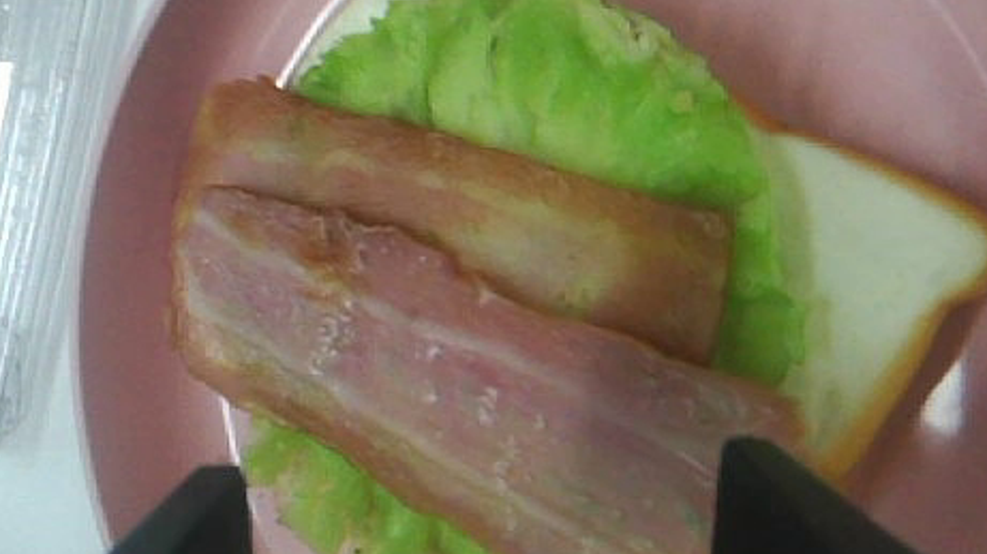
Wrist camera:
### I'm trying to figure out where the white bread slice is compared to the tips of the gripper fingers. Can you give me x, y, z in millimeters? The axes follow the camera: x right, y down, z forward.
[62, -31, 44]

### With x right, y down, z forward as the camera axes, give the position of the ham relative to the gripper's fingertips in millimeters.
[4, -7, 61]

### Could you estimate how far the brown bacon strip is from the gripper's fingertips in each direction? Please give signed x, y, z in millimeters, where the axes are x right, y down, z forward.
[4, -41, 70]

